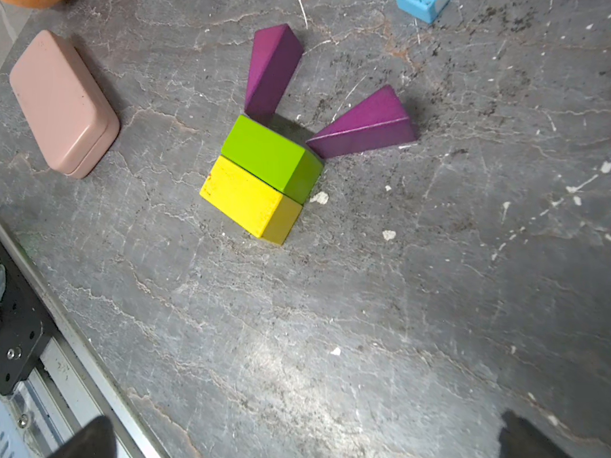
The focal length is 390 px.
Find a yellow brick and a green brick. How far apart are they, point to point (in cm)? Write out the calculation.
Yellow brick: pixel (241, 196), depth ≈ 24.9 cm
Green brick: pixel (272, 158), depth ≈ 24.6 cm
Offset across the image ≈ 3.0 cm
Depth offset = 24.9 - 24.6 = 0.3 cm
Straight-line distance = √(offset across the image² + depth offset²) = √(3.0² + 0.3²) = 3.0 cm
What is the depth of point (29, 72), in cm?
39.1
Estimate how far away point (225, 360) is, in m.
0.260
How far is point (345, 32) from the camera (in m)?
0.280
